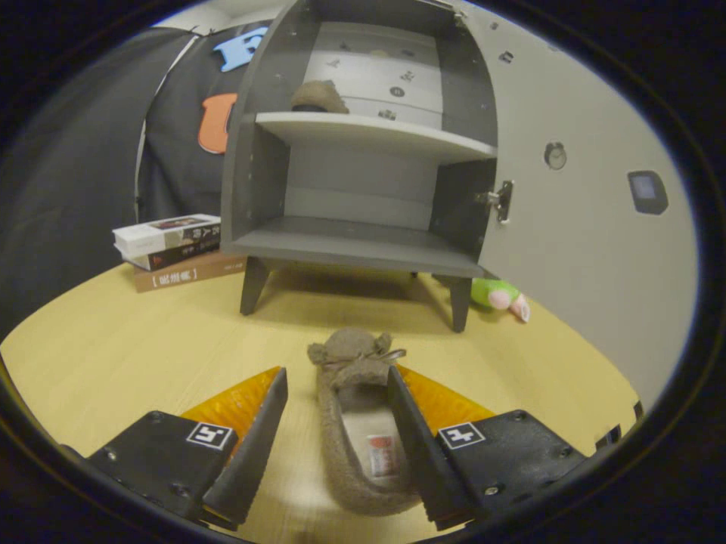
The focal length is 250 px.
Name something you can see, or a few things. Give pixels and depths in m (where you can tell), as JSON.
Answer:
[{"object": "brown shoe", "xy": [358, 423]}, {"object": "open shoe cabinet", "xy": [365, 151], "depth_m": 0.442}]

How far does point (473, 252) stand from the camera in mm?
356

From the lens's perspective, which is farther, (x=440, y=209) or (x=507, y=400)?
(x=440, y=209)

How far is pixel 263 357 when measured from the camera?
23.4 cm

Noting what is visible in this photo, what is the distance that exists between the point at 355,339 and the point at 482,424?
5.38 inches

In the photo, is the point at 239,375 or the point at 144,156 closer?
the point at 239,375

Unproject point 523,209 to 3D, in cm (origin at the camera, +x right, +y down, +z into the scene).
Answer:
(17.9, -7.9, 22.3)

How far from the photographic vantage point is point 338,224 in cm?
45.2

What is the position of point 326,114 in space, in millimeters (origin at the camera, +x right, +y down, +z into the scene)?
(-38, -224, 245)

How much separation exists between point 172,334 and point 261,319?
0.412ft

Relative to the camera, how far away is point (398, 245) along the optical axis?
0.35 meters

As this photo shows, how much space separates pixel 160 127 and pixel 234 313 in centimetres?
91.3

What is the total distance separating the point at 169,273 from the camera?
13.37 inches

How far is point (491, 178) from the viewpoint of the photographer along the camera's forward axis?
30.2 cm

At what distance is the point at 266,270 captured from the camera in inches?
12.15

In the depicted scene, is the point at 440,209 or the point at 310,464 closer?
the point at 310,464

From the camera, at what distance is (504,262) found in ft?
0.84

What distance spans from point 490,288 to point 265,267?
0.39 meters
